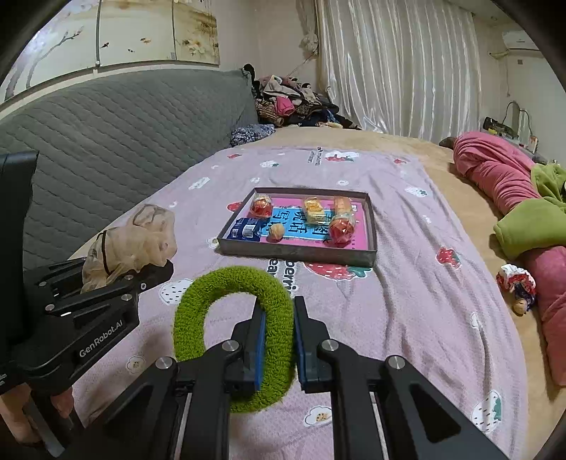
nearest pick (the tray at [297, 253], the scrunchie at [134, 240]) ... The scrunchie.
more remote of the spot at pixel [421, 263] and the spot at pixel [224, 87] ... The spot at pixel [224, 87].
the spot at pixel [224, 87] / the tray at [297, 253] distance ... 56.0in.
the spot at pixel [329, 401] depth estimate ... 7.4in.
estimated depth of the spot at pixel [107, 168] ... 21.5in.
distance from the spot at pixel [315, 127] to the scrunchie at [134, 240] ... 70.4in.
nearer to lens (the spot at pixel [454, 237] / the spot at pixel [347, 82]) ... The spot at pixel [454, 237].
